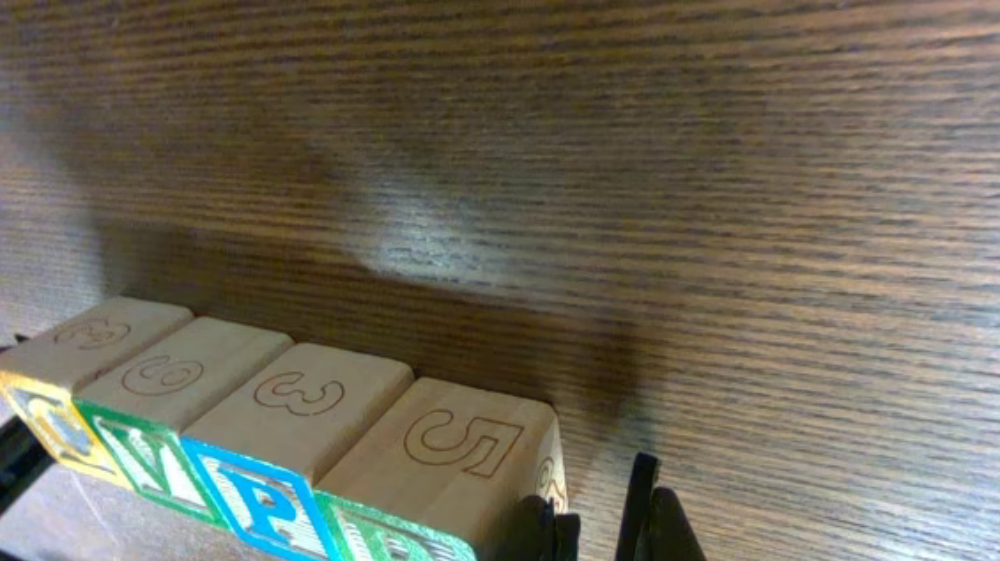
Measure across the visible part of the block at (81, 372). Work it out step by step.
Physical span ≈ 3.5 cm
Edge pixels: (52, 454), (108, 301)
Apparent span = sqrt((108 - 52)^2 + (454 - 301)^2) = 163 px
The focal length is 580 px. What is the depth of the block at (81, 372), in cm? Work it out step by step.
Distance from the camera = focal length * physical span / apparent span = 580 * 3.5 / 163 = 12.5 cm
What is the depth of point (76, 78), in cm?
10.6
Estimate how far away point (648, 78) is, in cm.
6.7
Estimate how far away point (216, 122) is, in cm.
9.8
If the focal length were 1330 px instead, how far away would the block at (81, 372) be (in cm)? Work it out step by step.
Distance from the camera = focal length * physical span / apparent span = 1330 * 3.5 / 163 = 28.6 cm
